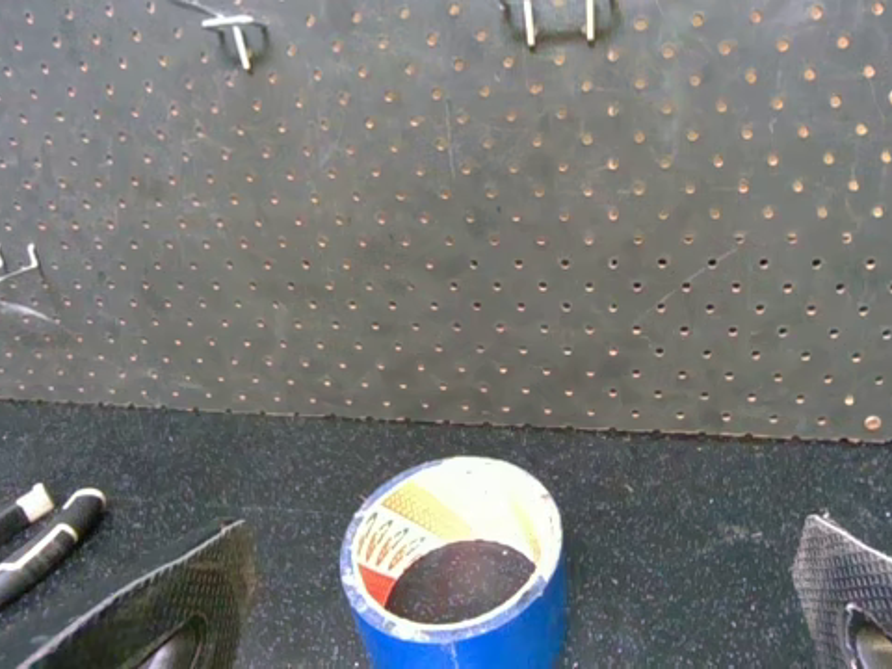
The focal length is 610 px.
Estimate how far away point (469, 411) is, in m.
0.379
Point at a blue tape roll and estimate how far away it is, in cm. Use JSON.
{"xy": [452, 495], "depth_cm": 27.2}
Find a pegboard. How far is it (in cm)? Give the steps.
Position in the image: (738, 222)
Opposite edges: (529, 49), (529, 422)
Size in pixels = 422 - 49 = 373 px
Physical size: about 20.7 cm
Distance = focal length * physical size / size in pixels = 610 * 20.7 / 373 = 33.9 cm
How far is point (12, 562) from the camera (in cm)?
29.5
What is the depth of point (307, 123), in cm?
33.2
